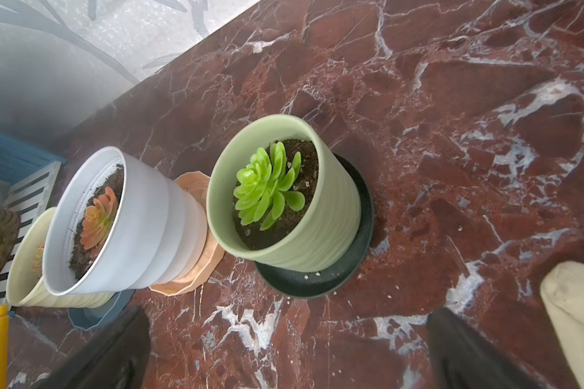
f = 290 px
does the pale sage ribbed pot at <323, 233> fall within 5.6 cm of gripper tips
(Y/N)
N
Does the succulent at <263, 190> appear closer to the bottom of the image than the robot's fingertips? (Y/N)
N
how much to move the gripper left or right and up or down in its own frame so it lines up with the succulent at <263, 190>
left 1.9 cm, down 3.2 cm
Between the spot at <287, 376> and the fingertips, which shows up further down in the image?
the spot at <287, 376>
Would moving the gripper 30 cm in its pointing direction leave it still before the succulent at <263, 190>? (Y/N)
N
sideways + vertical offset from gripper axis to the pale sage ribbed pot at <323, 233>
right 2.4 cm, down 4.8 cm
